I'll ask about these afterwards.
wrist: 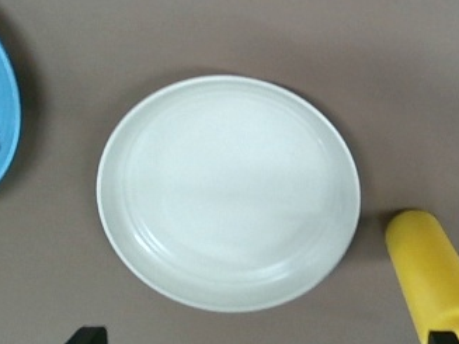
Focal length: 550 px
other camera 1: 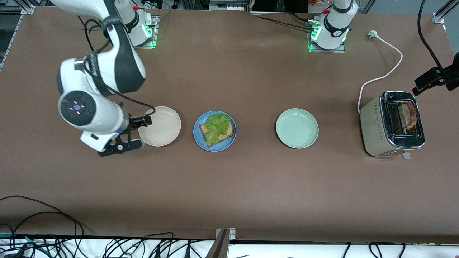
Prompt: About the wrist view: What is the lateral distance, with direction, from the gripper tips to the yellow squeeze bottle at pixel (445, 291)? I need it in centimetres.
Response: 10.0 cm to the right

